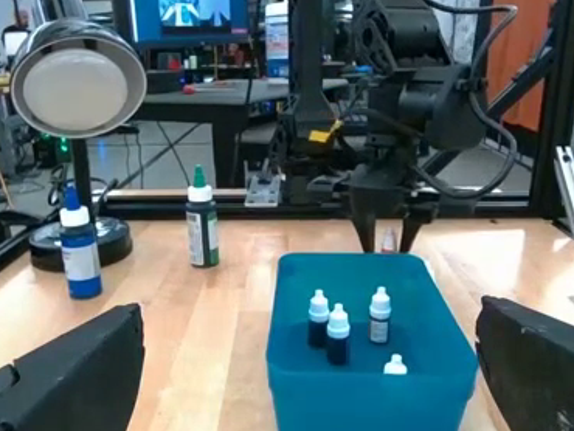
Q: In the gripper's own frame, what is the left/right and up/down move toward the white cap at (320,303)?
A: The in-plane displacement from the gripper axis to the white cap at (320,303) amounts to 3.9 cm to the right and 14.9 cm down.
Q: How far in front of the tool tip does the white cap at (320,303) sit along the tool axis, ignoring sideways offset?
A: For the fingertips to be even with the white cap at (320,303), the arm must advance 27.6 cm.
